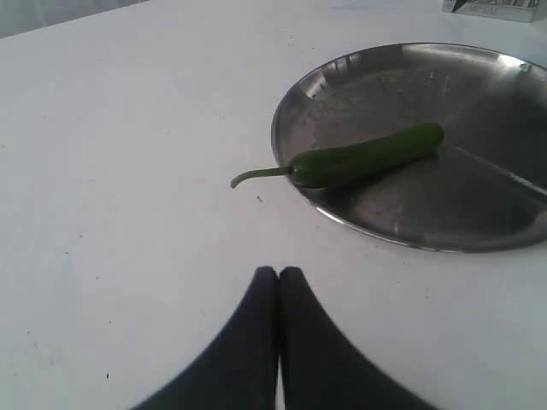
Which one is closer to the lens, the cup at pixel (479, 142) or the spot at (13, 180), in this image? Not in this picture.
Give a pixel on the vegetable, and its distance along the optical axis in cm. (367, 155), 30 centimeters
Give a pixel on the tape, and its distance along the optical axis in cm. No tape visible.
